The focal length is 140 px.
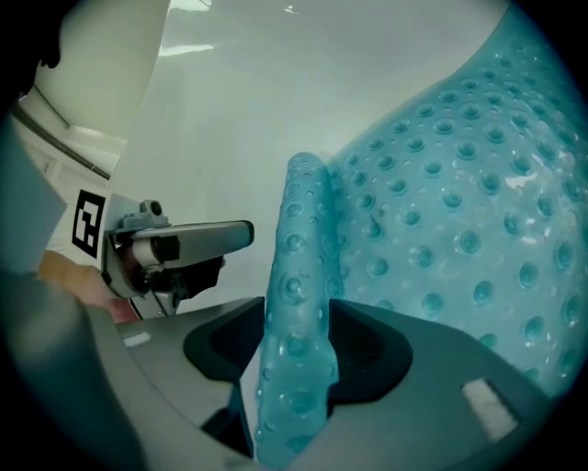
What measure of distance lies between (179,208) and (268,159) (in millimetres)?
282

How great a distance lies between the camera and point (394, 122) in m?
0.137

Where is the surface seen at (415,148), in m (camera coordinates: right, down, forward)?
(0.136, -0.097, 0.115)

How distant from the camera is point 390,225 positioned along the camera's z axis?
13.2 cm

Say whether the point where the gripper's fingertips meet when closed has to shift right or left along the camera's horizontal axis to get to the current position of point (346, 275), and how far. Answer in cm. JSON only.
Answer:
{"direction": "right", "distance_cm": 6.6}

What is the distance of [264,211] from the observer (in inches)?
11.58

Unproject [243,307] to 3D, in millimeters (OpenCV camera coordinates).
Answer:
(-31, 44, 73)

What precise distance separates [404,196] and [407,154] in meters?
0.055

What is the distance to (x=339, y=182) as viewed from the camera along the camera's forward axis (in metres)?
0.205

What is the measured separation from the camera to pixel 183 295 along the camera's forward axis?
0.124 m

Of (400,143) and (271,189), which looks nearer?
(400,143)

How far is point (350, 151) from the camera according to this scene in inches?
7.78

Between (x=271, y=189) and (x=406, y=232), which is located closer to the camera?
(x=406, y=232)

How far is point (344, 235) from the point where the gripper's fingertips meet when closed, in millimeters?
110

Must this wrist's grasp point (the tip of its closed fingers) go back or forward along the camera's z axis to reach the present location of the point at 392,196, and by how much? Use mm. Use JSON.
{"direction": "forward", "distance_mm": 29}

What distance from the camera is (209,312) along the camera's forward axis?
0.193ft

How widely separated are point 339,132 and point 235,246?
0.815 feet

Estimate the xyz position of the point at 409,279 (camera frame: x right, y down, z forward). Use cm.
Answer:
(10.3, 4.3, 10.3)

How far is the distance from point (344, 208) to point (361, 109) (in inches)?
6.79

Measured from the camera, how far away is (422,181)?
0.109 meters

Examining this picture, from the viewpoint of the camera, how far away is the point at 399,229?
0.123m

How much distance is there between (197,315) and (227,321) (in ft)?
0.049

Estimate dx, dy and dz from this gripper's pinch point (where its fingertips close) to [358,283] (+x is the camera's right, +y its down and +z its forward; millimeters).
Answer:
(75, 4, 35)

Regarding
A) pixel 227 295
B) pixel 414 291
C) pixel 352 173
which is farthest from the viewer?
pixel 227 295

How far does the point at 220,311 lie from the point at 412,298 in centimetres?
14.9

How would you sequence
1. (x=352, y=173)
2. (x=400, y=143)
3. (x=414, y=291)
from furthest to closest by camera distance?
(x=352, y=173) > (x=400, y=143) > (x=414, y=291)
